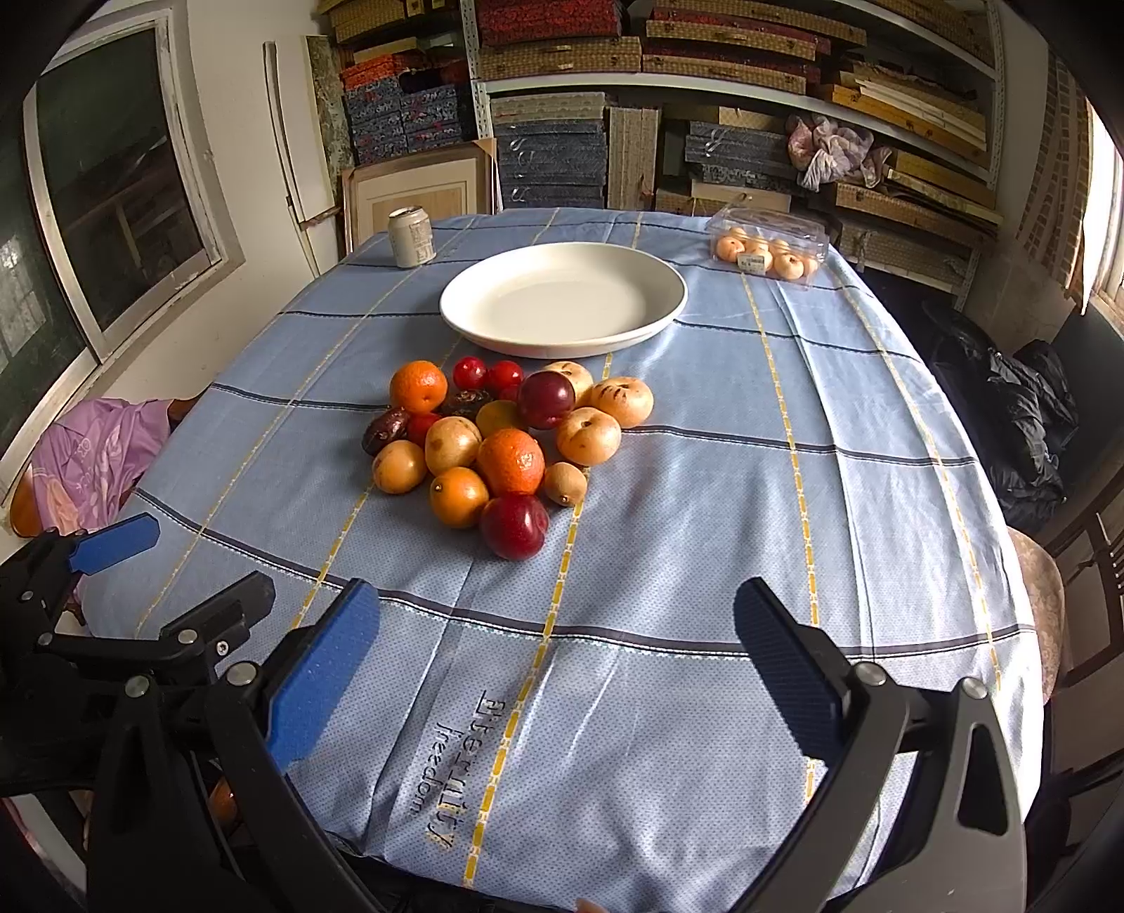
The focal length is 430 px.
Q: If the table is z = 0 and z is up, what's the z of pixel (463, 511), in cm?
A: 2 cm
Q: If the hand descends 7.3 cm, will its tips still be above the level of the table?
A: yes
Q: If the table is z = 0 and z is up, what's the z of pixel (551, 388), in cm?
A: 5 cm
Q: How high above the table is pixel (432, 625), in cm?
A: 0 cm
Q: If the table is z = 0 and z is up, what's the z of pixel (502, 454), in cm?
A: 4 cm
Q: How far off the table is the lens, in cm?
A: 23 cm
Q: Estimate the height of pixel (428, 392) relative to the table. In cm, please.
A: 3 cm
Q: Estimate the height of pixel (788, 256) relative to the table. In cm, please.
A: 3 cm
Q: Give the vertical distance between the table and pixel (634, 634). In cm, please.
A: 0 cm
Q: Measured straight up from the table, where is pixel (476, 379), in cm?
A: 2 cm
